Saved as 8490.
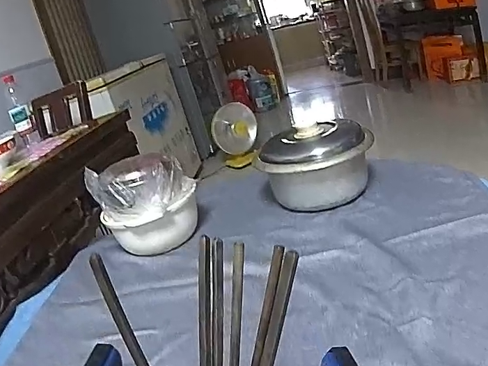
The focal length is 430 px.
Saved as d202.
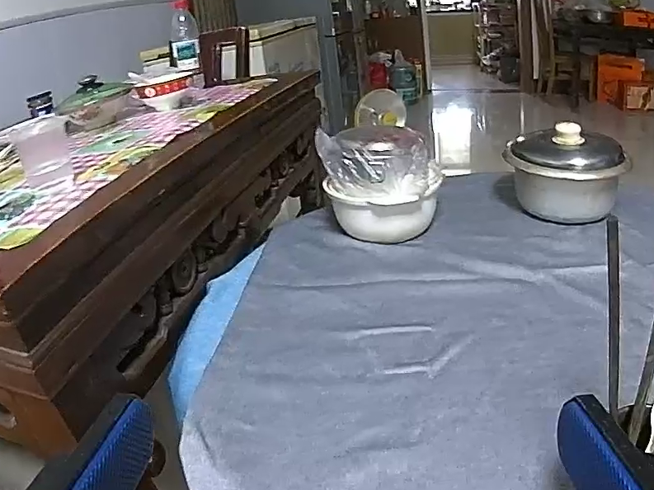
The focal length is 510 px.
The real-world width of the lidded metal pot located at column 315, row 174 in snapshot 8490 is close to 17.5 cm.
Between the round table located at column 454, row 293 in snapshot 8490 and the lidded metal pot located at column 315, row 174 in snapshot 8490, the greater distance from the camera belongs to the lidded metal pot.
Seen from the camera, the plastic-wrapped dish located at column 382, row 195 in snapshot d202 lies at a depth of 70.6 cm.
